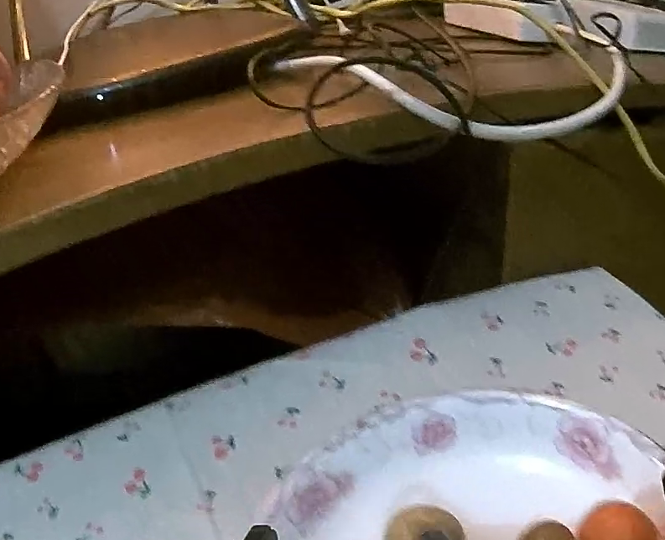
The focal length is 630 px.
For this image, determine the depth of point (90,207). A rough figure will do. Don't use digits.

Two hundred forty-four millimetres

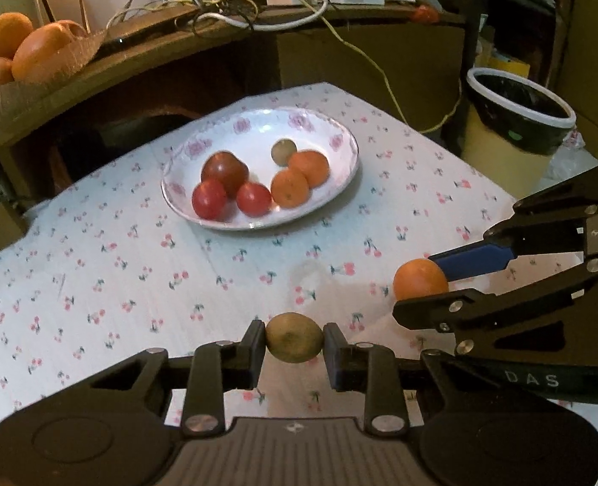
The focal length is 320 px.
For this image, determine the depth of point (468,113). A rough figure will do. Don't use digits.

Five hundred eighty-one millimetres

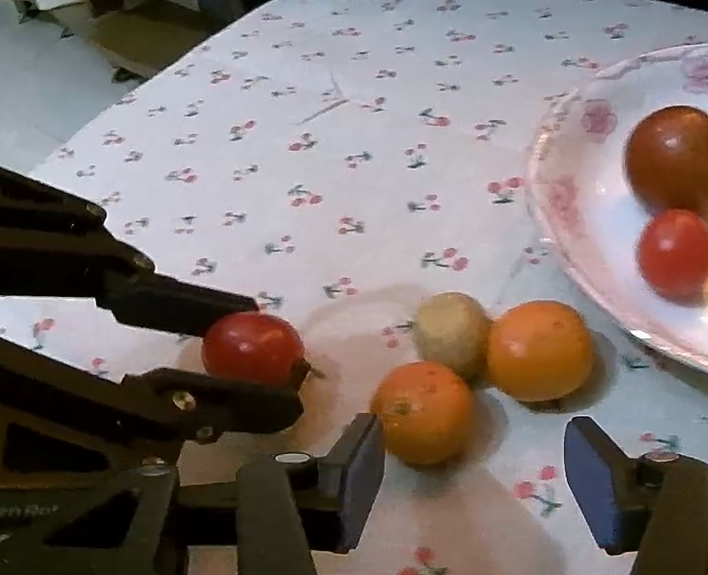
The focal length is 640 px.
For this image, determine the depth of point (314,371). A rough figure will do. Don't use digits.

Two hundred twenty-six millimetres

